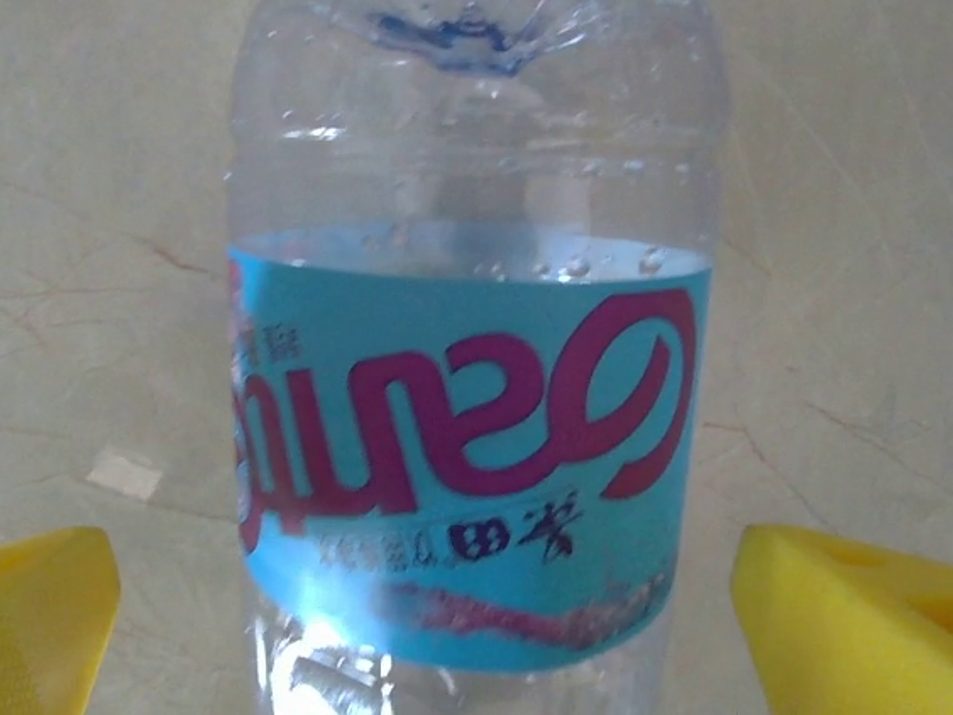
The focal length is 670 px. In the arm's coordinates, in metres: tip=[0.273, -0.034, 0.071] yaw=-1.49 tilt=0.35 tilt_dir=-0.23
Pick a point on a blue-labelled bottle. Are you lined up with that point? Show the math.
Blue-labelled bottle: pixel (469, 410)
Where the gripper would land: (424, 562)
Gap right in the picture ≈ 0.003 m
Gap up in the picture ≈ 0.027 m
Picture right, in the arm's axes = (cos(yaw), sin(yaw)) = (cos(-1.49), sin(-1.49)) = (0.081, -0.997)
Picture up, in the arm's axes = (-sin(yaw), cos(yaw)) = (0.997, 0.081)
Move = gap right × picture right + gap up × picture up = 0.003 × (0.081, -0.997) + 0.027 × (0.997, 0.081) = (0.027, -0.001) m
New position = tip + move = (0.273, -0.034) + (0.027, -0.001) = (0.300, -0.035) m
Distance to move = √(0.027² + (-0.001)²) = 0.027 m
Lined up (within 0.02 m)? 0.027 ≥ 0.02, so no
